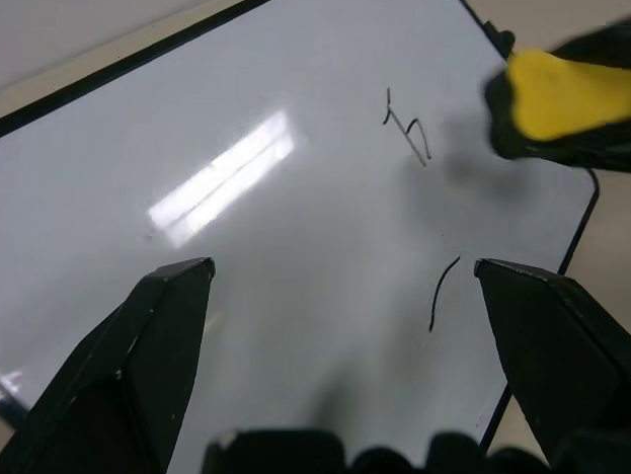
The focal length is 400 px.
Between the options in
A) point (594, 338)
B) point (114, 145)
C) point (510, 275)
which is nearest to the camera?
point (594, 338)

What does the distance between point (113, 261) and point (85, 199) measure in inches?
0.83

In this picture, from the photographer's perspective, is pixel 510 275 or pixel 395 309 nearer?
pixel 510 275

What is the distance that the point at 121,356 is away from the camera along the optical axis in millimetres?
61

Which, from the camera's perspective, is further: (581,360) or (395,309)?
(395,309)

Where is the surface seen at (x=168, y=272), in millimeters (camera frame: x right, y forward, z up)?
(-31, 83, -8)

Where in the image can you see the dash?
[437,292]

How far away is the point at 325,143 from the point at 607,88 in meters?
0.105

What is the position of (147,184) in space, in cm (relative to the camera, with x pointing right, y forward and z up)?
(-5.4, 12.8, 1.7)

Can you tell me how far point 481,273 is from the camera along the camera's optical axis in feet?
0.342

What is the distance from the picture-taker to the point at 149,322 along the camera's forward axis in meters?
0.067

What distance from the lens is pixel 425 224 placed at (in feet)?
0.593

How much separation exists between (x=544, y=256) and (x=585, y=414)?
172mm

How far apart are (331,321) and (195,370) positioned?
0.213ft

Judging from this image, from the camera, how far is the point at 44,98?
12.2 cm

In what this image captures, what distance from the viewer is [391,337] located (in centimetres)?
15.6

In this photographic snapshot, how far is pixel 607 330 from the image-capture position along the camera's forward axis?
6.5 centimetres

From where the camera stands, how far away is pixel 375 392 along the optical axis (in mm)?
146
